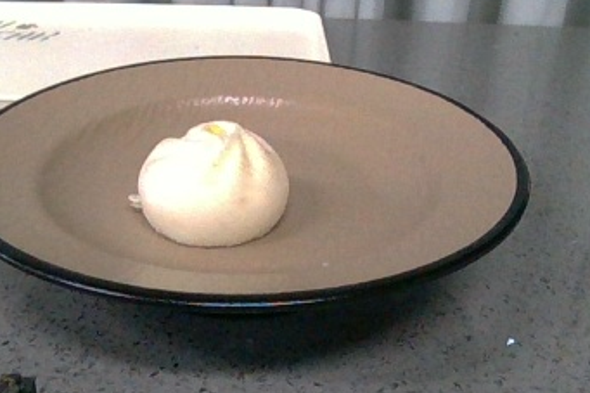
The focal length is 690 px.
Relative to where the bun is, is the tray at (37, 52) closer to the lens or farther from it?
farther
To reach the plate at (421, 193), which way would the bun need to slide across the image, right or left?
right
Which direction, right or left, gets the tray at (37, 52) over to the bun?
right
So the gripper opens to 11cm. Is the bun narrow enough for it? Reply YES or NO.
YES
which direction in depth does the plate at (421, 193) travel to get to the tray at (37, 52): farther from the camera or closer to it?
farther
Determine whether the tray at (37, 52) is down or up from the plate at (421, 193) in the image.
up
